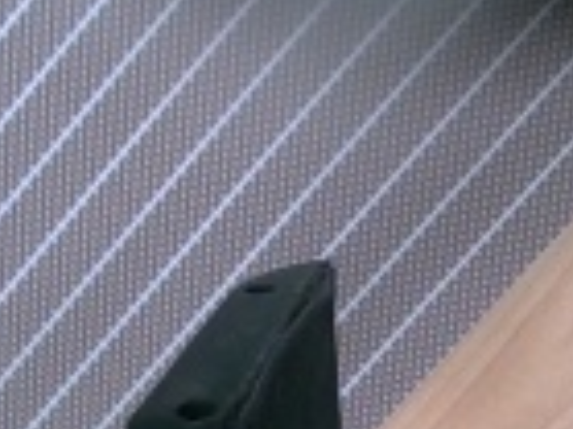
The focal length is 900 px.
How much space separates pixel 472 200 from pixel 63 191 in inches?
3.81

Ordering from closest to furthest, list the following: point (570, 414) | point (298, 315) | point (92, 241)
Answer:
point (298, 315), point (570, 414), point (92, 241)

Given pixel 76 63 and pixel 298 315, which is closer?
pixel 298 315

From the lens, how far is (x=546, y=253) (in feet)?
0.674

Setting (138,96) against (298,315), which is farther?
(138,96)

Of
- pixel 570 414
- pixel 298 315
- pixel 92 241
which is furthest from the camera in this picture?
pixel 92 241

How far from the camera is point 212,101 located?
0.220 meters

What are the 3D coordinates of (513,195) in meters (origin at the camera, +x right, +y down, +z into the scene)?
(0.053, -0.005, 0.206)

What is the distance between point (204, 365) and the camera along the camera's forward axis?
8.3cm

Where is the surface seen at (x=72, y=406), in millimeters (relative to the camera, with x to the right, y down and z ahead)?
(-51, 48, 235)

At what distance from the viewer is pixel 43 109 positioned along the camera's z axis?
0.751ft

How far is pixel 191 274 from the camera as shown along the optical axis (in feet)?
0.738

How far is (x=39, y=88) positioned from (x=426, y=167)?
9.2 cm

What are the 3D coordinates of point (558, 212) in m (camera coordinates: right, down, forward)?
(0.064, -0.001, 0.204)

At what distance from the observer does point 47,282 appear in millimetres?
233

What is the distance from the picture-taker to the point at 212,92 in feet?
0.721

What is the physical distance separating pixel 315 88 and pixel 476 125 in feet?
0.126

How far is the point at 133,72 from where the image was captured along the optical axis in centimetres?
22.3

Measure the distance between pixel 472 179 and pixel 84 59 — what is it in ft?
0.308

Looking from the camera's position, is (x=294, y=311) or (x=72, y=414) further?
(x=72, y=414)

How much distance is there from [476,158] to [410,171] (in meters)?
0.016

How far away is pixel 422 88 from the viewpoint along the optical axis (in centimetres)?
20.9

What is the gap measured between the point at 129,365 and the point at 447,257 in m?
0.082
